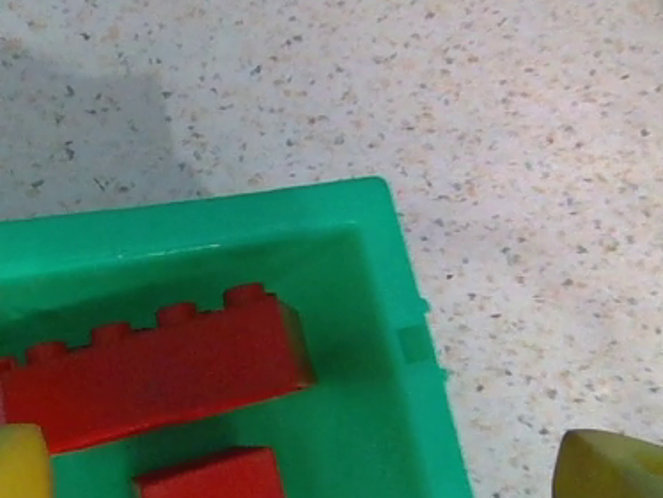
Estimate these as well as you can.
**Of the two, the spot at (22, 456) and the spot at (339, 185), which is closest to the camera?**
spot at (22, 456)

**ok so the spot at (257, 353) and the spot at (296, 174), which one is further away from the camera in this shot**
spot at (296, 174)

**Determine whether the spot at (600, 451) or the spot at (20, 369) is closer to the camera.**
spot at (600, 451)

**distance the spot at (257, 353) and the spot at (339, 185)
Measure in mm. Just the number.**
42

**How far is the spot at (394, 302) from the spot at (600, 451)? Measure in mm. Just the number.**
58

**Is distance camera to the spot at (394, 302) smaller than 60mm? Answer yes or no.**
no

